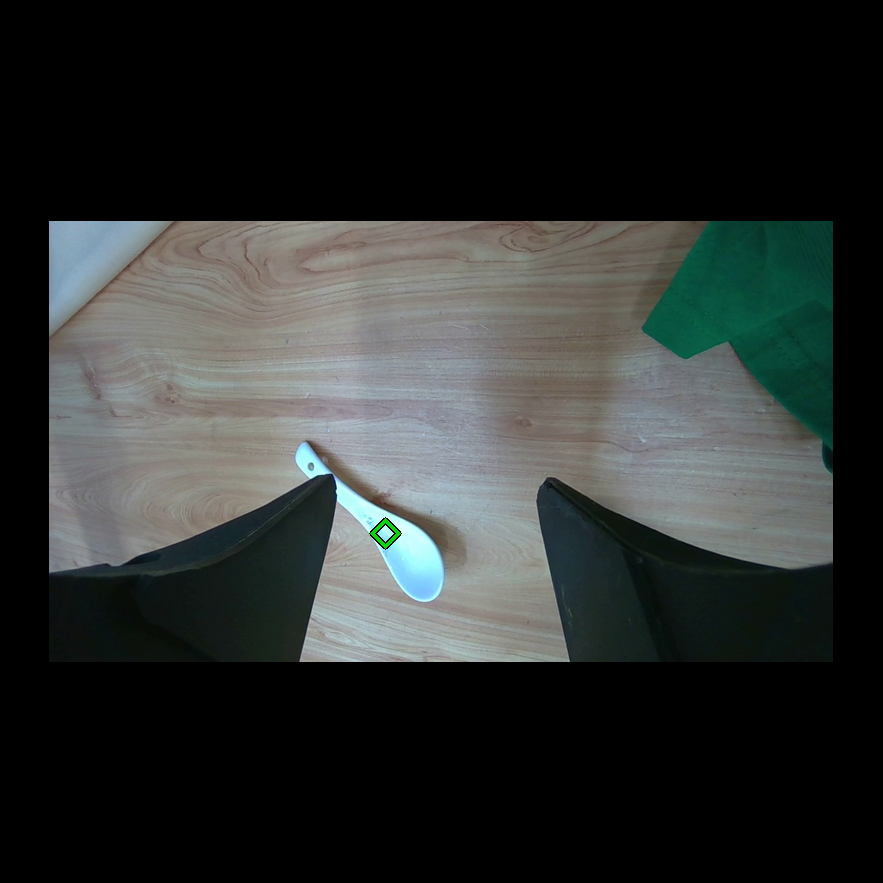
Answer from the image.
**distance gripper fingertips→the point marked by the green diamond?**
Approximately 5 in

